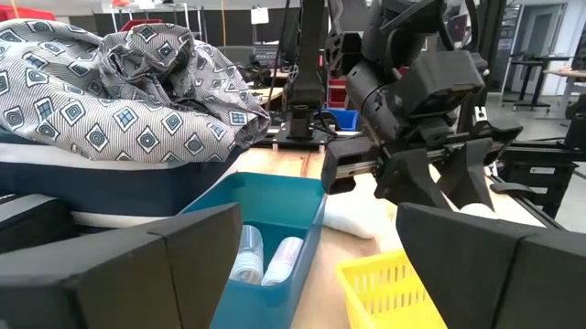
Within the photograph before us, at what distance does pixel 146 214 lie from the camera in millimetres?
343

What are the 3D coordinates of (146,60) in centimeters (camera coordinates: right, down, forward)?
(-14.5, -10.4, 28.6)

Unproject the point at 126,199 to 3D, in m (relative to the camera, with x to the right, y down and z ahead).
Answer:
(-0.191, 0.037, 0.333)

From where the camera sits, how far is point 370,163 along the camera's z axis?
0.245 meters

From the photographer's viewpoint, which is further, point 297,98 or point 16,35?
point 297,98

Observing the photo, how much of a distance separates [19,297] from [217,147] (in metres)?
0.252

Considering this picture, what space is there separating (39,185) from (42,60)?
145 millimetres

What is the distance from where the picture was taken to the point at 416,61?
227mm

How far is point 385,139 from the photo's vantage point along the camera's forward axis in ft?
0.845

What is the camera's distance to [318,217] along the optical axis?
0.963ft

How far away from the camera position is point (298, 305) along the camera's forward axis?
0.869ft

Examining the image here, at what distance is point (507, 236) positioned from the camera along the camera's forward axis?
0.065m

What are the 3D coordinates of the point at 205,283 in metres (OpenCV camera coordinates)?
(-0.025, 0.032, 0.080)

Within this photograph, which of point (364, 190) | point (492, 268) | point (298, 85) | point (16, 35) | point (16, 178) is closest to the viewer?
point (492, 268)

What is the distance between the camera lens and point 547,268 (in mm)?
57

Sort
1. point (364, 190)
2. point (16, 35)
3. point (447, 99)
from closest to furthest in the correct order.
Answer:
point (447, 99) → point (16, 35) → point (364, 190)

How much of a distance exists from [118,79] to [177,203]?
145mm

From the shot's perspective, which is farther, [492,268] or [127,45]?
[127,45]

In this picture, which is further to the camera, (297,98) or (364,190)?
(297,98)

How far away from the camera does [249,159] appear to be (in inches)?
24.92

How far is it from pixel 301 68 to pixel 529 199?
46.1cm

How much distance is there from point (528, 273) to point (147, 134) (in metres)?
0.275

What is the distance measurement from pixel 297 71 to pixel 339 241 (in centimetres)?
38.9
